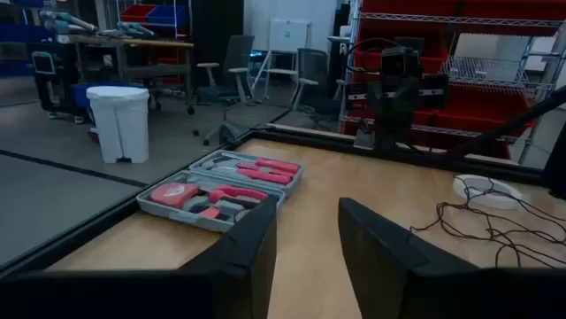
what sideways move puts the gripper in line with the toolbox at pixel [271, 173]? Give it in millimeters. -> Left: 37 millimeters
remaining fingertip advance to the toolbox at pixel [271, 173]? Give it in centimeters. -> About 41.7 centimeters
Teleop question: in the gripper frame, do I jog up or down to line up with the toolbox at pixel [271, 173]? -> Down
